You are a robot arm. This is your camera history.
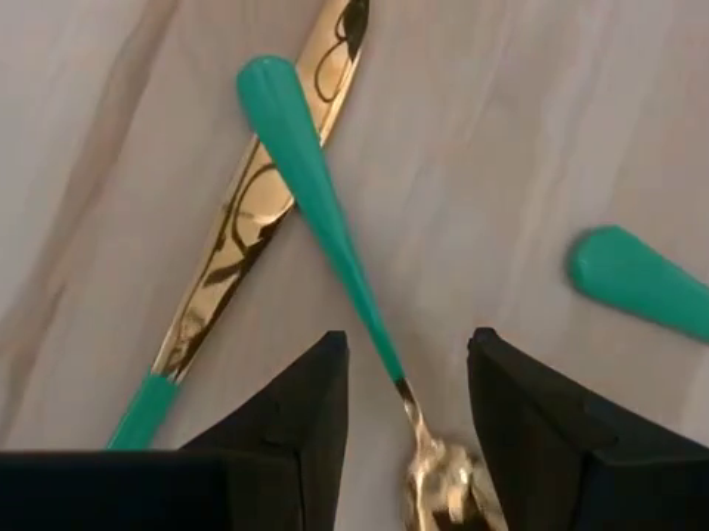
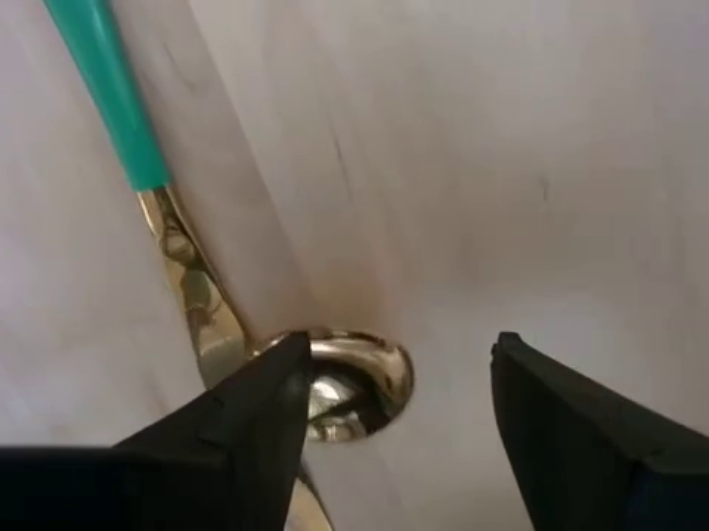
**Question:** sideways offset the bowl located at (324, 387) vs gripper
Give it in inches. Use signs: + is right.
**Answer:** -0.8

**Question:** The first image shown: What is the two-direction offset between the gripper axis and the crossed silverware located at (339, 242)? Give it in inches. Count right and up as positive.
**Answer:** (-0.6, 0.6)

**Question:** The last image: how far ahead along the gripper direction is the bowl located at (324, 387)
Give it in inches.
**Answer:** 0.4

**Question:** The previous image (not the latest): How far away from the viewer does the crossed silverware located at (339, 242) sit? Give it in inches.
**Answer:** 5.1

